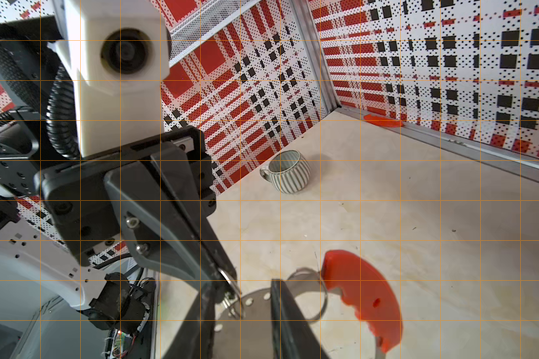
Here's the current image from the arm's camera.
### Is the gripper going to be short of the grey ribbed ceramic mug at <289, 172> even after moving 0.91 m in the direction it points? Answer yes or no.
No.

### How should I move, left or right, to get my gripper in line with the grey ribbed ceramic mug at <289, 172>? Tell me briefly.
Relative to my fingers, the grey ribbed ceramic mug at <289, 172> is on my right.

